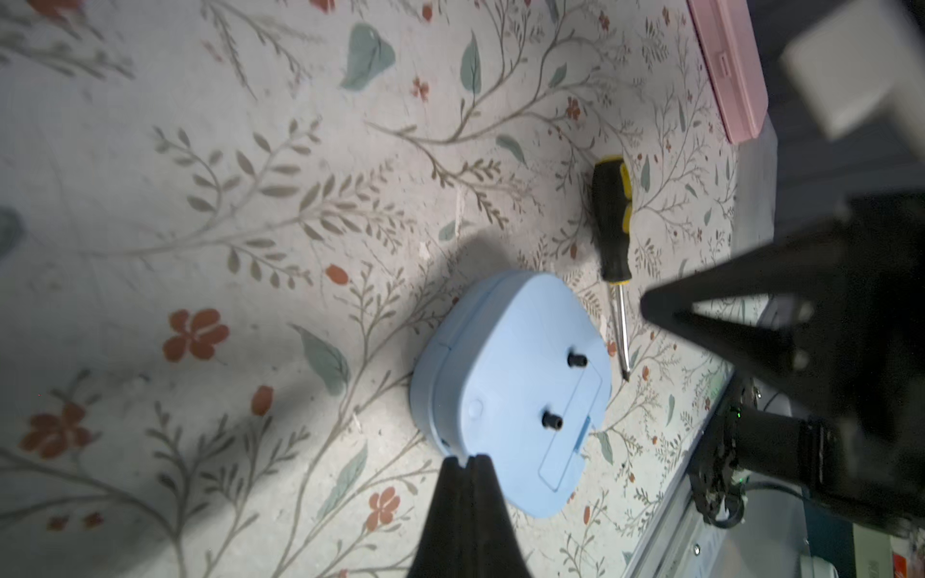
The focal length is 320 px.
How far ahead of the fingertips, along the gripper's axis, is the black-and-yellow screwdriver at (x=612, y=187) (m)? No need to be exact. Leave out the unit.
0.16

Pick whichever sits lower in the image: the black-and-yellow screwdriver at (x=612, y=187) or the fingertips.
the fingertips

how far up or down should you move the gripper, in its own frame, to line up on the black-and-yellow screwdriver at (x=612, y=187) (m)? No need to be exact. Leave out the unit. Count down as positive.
-0.05

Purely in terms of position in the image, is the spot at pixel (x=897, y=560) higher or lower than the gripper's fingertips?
lower

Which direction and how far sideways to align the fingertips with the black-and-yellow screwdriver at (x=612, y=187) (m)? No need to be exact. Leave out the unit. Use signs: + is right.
+0.10

